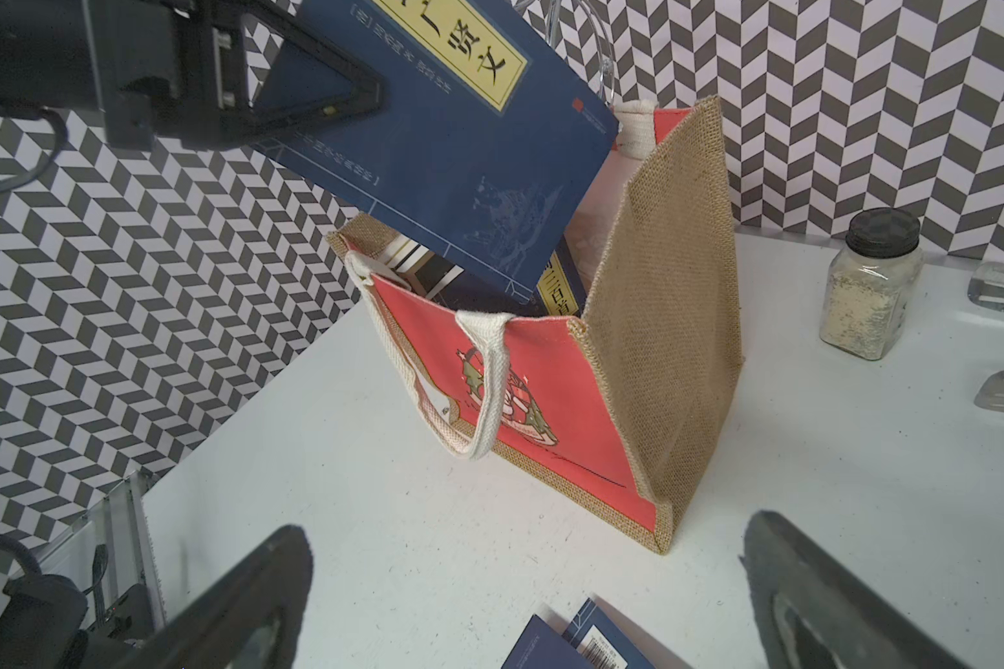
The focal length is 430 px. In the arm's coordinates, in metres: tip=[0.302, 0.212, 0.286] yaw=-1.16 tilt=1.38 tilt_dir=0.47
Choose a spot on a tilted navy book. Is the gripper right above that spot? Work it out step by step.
Tilted navy book: at (451, 115)
Going straight down, the gripper lands: below the picture
Error right in the picture ≈ -0.016 m
Error up in the picture ≈ 0.209 m
Picture right, in the arm's axes = (cos(yaw), sin(yaw)) = (cos(-1.16), sin(-1.16)) = (0.399, -0.917)
Picture up, in the arm's axes = (-sin(yaw), cos(yaw)) = (0.917, 0.399)
Move = error right × picture right + error up × picture up = -0.016 × (0.399, -0.917) + 0.209 × (0.917, 0.399) = (0.185, 0.098) m
Goal = tip + move = (0.302, 0.212) + (0.185, 0.098) = (0.487, 0.310) m
Distance to move = √(0.185² + 0.098²) = 0.209 m
Lined up (within 0.02 m)? 0.209 ≥ 0.02, so no
